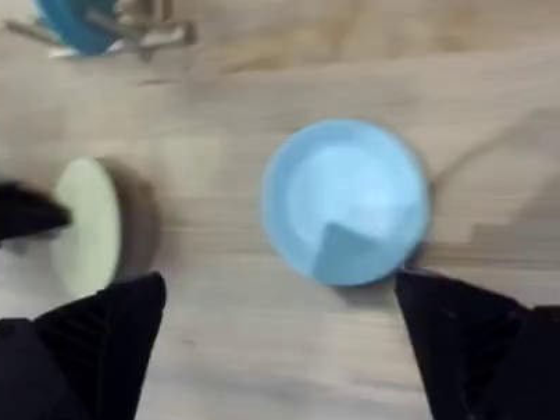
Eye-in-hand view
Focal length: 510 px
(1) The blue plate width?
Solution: About 0.117 metres
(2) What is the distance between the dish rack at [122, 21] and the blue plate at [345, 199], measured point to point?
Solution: About 0.206 metres
